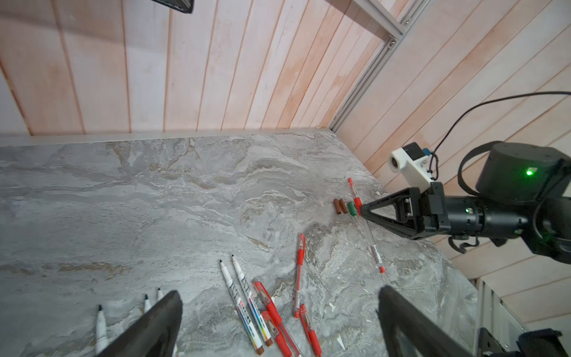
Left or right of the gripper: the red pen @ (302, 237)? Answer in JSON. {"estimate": "right"}
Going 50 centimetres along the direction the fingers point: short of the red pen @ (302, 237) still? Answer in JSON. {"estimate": false}
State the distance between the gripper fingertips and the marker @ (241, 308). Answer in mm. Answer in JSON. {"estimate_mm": 231}
